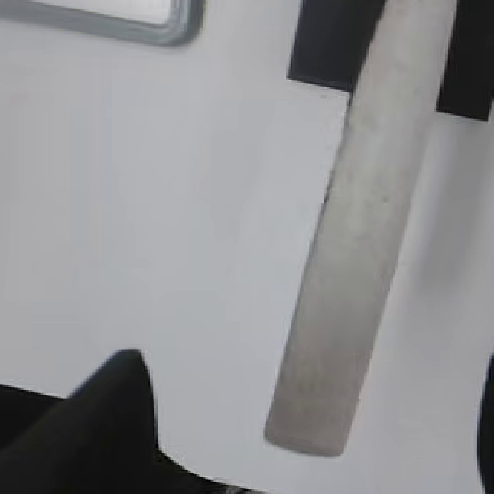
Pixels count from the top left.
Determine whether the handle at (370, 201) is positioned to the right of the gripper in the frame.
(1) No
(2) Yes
(2) Yes

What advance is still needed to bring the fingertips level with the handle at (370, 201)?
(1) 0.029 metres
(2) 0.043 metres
(2) 0.043 metres

